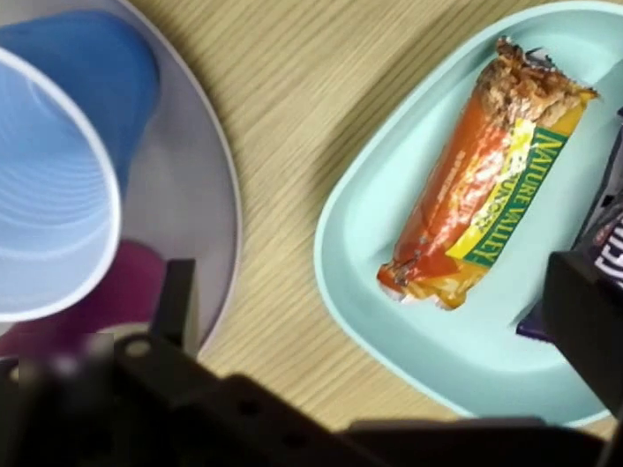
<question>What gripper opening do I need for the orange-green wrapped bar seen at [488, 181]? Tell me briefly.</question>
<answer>I'd put it at 4 cm.</answer>
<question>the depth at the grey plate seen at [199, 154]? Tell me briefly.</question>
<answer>30 cm.</answer>
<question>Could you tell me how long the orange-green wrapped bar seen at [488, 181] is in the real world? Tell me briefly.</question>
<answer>close to 12 cm</answer>
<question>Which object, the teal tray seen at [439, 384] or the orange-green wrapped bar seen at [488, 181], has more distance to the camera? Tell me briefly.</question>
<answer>That would be the teal tray.</answer>
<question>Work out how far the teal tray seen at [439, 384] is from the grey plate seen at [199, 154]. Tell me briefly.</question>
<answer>I'd say 17 cm.</answer>
